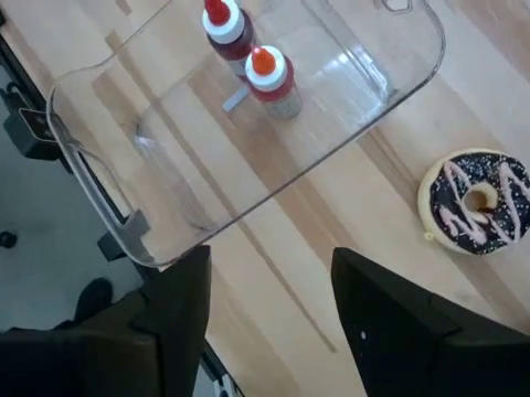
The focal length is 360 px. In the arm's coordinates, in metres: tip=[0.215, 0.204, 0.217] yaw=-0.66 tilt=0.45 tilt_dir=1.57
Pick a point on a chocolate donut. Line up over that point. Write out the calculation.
Chocolate donut: pixel (475, 227)
Going straight down, the gripper lands at: (323, 218)
Error right in the picture ≈ 0.116 m
Error up in the picture ≈ -0.004 m
Picture right, in the arm's axes = (cos(yaw), sin(yaw)) = (cos(-0.66), sin(-0.66)) = (0.790, -0.613)
Picture up, in the arm's axes = (-sin(yaw), cos(yaw)) = (0.613, 0.790)
Move = error right · picture right + error up · picture up = 0.116 · (0.790, -0.613) + (-0.004) · (0.613, 0.790) = (0.089, -0.074) m
New position = tip + move = (0.215, 0.204) + (0.089, -0.074) = (0.304, 0.130) m
Length of the move = √(0.089² + (-0.074)²) = 0.116 m
Lined up before moving (within 0.02 m)? 0.116 ≥ 0.02, so no
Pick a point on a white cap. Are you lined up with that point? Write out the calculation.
White cap: pixel (266, 83)
Going straight down, the gripper lands at: (323, 218)
Error right in the picture ≈ -0.031 m
Error up in the picture ≈ 0.097 m
Picture right, in the arm's axes = (cos(yaw), sin(yaw)) = (cos(-0.66), sin(-0.66)) = (0.790, -0.613)
Picture up, in the arm's axes = (-sin(yaw), cos(yaw)) = (0.613, 0.790)
Move = error right · picture right + error up · picture up = -0.031 · (0.790, -0.613) + 0.097 · (0.613, 0.790) = (0.035, 0.096) m
New position = tip + move = (0.215, 0.204) + (0.035, 0.096) = (0.250, 0.300) m
Length of the move = √(0.035² + 0.096²) = 0.102 m
Lined up (within 0.02 m)? 0.102 ≥ 0.02, so no
